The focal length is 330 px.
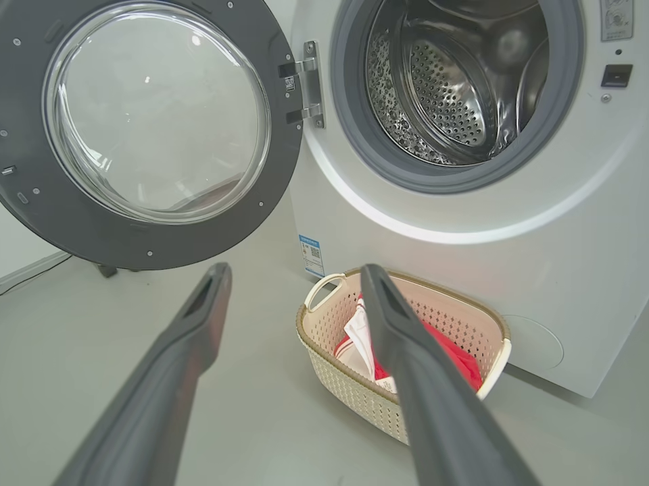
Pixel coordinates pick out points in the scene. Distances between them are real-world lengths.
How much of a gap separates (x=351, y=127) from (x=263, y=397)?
0.492m

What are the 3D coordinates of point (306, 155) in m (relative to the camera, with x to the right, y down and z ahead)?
(-0.037, -0.164, 0.636)

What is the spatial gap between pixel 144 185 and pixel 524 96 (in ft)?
2.174

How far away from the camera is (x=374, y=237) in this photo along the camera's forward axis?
620 millimetres

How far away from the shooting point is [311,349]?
49.3 centimetres

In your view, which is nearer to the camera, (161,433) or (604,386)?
(161,433)

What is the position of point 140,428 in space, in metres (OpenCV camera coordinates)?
(-0.034, 0.035, 0.055)

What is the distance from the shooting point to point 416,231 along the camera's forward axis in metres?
0.567

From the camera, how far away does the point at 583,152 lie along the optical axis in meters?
0.393

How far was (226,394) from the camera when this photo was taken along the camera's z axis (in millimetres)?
583

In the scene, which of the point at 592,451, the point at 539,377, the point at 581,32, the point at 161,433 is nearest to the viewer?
the point at 161,433

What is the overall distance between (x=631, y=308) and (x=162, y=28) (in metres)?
0.660

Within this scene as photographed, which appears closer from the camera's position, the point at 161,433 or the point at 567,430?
the point at 161,433

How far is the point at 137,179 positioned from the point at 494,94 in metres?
0.668

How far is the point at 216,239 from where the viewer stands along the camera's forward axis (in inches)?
21.11

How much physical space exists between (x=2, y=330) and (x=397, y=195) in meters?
1.089

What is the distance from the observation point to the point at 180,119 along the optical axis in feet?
1.451

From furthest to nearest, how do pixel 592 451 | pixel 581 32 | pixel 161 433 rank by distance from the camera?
pixel 592 451, pixel 581 32, pixel 161 433

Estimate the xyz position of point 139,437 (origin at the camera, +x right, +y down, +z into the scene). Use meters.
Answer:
(-0.034, 0.035, 0.054)

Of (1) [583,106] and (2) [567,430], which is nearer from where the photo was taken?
(1) [583,106]

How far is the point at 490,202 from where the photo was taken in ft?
1.586

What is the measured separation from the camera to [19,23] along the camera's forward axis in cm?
32.0

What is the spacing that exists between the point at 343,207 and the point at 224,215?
0.223 metres
